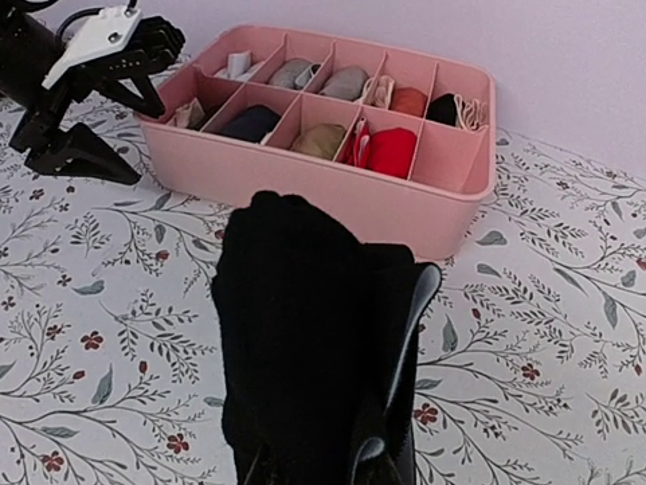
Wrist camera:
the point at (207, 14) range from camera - 55.7 cm.
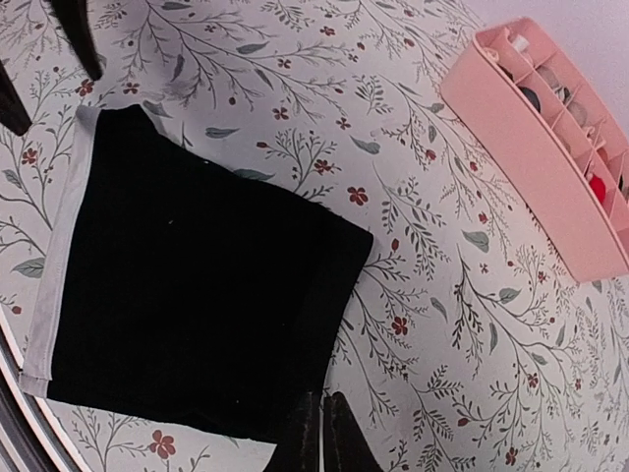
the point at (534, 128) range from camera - 25.2 cm.
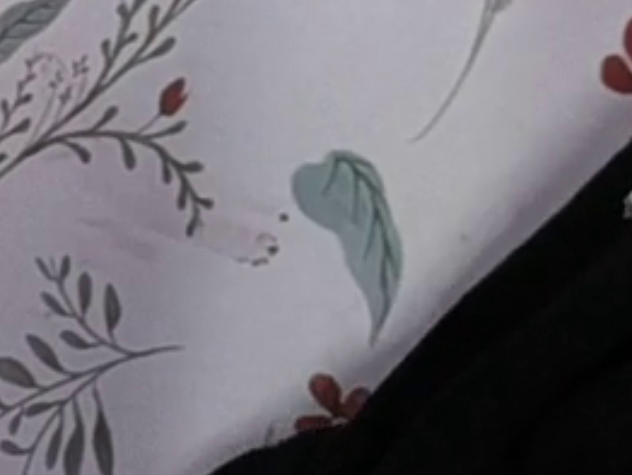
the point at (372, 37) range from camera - 12.1 cm.
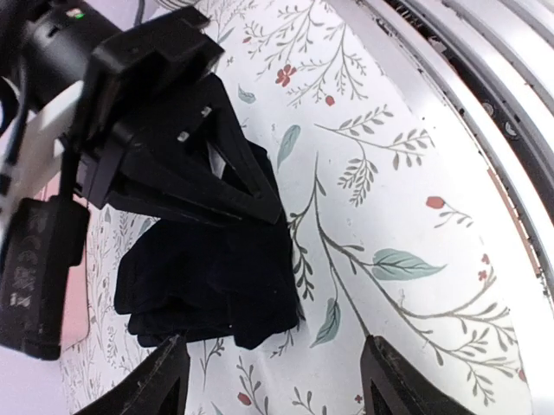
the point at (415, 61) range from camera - 14.2 cm.
